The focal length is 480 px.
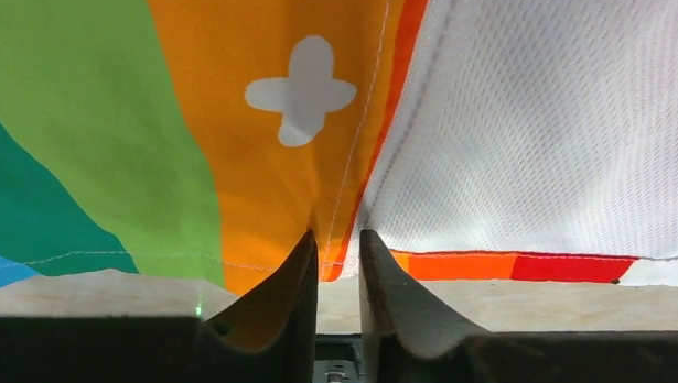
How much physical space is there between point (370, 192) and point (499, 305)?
0.109 metres

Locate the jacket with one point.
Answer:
[262,168]

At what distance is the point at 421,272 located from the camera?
184mm

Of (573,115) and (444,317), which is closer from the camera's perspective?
(444,317)

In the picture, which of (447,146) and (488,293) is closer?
(447,146)

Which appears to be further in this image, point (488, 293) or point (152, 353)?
point (488, 293)

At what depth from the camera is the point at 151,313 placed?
0.780 ft

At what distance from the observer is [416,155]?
0.130 m

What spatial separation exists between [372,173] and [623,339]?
105mm

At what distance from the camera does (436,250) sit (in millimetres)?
169

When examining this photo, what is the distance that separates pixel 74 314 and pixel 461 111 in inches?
8.75

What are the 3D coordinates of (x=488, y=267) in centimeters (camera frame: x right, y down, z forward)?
(5.7, 2.9, 18.1)

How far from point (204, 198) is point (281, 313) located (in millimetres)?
74

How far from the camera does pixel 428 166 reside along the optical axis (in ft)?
0.437

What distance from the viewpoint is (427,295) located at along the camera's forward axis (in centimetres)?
9.7

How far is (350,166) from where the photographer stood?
135mm

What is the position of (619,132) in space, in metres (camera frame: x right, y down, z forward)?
(0.071, -0.015, 0.120)

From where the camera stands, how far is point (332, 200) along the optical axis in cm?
14.5
